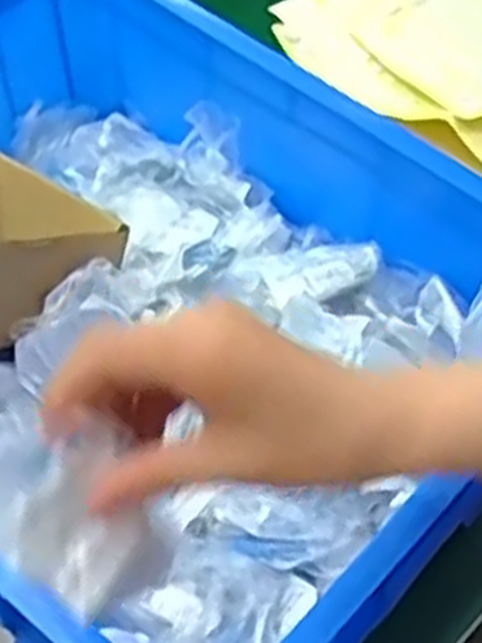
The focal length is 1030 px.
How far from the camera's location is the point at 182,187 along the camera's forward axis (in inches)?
28.29

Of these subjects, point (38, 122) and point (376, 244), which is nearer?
point (376, 244)

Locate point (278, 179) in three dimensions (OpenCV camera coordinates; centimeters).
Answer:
(2.6, -9.4, 69.3)

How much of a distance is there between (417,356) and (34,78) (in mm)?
376

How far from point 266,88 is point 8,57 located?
0.213 meters

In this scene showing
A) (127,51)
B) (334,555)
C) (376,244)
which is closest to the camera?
(334,555)

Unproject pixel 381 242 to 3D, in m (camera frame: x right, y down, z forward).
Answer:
(0.090, -0.050, 0.657)

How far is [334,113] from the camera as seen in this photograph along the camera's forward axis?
623 millimetres

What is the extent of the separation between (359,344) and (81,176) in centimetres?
25.0

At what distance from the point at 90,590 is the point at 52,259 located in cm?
27.6

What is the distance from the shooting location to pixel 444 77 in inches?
26.95

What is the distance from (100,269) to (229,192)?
0.138 m

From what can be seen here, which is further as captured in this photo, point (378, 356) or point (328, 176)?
point (328, 176)

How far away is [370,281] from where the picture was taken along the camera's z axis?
64.8 cm

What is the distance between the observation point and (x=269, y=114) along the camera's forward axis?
661mm

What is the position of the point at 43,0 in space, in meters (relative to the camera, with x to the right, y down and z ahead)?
(-0.137, -0.224, 0.755)

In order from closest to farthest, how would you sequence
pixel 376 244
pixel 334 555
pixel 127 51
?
1. pixel 334 555
2. pixel 376 244
3. pixel 127 51

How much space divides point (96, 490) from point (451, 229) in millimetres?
327

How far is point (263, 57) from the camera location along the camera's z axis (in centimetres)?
64.5

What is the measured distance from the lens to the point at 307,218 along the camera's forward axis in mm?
696

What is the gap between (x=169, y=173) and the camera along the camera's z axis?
28.38 inches

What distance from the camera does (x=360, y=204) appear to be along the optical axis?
2.140 feet
